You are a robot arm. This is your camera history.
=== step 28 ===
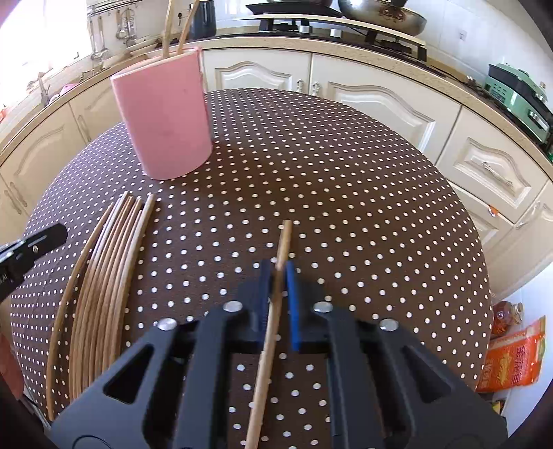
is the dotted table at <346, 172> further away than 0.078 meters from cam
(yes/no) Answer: yes
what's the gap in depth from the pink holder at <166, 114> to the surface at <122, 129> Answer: 0.13 meters
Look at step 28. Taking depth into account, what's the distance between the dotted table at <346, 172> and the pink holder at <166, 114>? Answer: 0.17 meters
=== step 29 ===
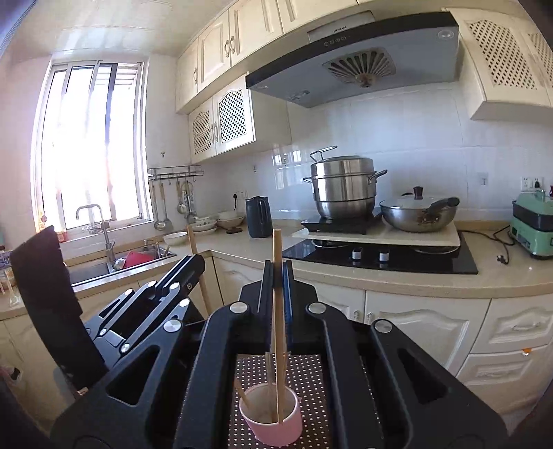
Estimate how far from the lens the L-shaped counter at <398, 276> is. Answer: 0.54 meters
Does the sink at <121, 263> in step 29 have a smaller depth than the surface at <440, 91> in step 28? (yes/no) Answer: no
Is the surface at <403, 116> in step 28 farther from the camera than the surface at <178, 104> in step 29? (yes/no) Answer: no
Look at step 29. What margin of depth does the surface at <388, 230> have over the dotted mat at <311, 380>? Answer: 0.39 meters
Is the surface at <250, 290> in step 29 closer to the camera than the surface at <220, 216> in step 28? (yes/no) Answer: yes
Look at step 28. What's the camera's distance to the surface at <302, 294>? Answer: 0.09 meters
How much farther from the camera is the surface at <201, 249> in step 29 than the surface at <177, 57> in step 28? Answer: 1.00 meters
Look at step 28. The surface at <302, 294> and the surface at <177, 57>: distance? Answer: 0.18 meters
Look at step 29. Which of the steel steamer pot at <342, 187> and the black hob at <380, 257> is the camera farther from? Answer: the steel steamer pot
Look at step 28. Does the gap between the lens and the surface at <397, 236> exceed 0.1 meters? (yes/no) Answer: yes
